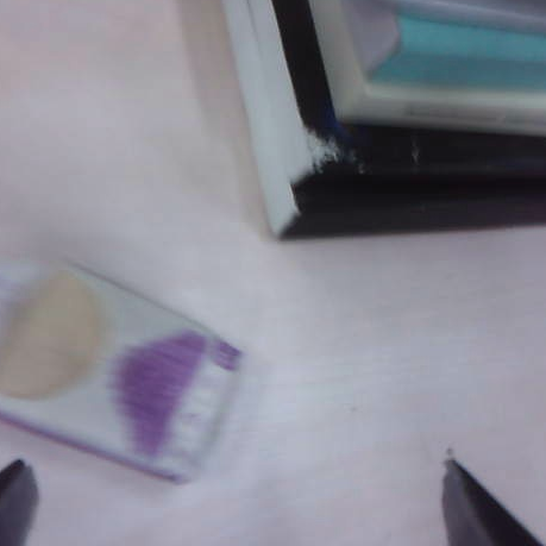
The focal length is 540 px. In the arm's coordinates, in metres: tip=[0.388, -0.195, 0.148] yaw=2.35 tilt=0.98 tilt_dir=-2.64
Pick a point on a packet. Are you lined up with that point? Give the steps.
Packet: pixel (88, 374)
Where the gripper would land if lowered straight down: (131, 488)
Error right in the image ~ -0.023 m
Error up in the image ~ 0.035 m
Image right, in the arm's axes = (cos(yaw), sin(yaw)) = (cos(2.35), sin(2.35)) = (-0.703, 0.711)
Image up, in the arm's axes = (-sin(yaw), cos(yaw)) = (-0.711, -0.703)
Move = error right * image right + error up * image up = -0.023 * (-0.703, 0.711) + 0.035 * (-0.711, -0.703) = (-0.009, -0.041) m
Target = tip + move = (0.388, -0.195) + (-0.009, -0.041) = (0.379, -0.236) m
Distance to move = sqrt((-0.009)**2 + (-0.041)**2) = 0.042 m
Lined up (within 0.02 m)? 0.042 >= 0.02, so no
